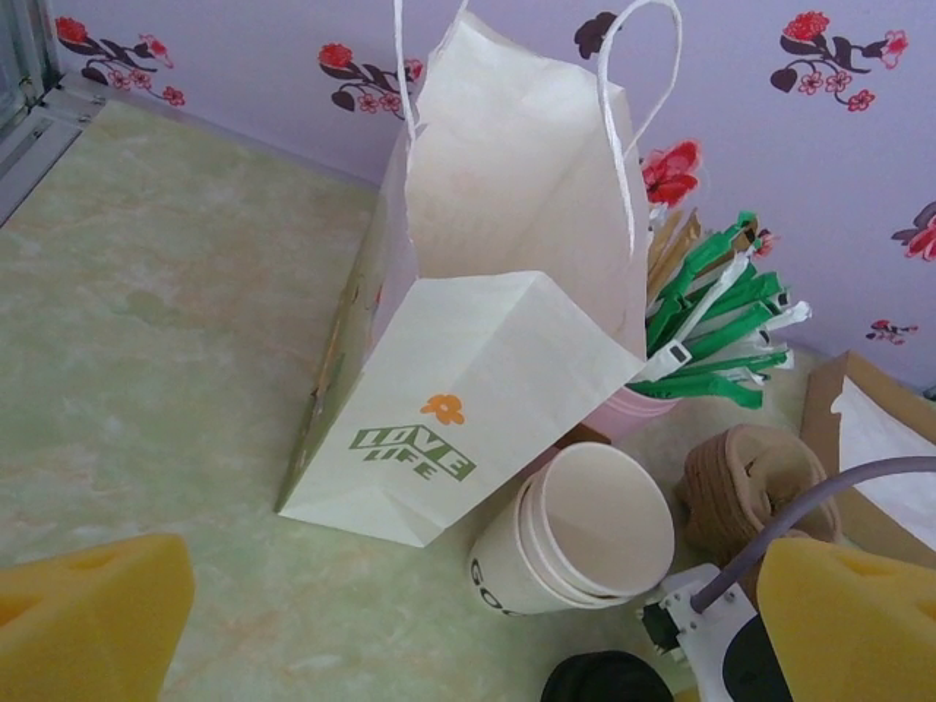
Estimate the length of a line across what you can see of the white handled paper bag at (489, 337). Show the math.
Real size ≈ 32.6 cm
Opposite edges: (423, 544), (577, 67)
Size in the image = sqrt((577 - 423)^2 + (544 - 67)^2) = 501 px
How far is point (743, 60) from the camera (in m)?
0.502
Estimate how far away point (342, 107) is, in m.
0.565
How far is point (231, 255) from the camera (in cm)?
49.1
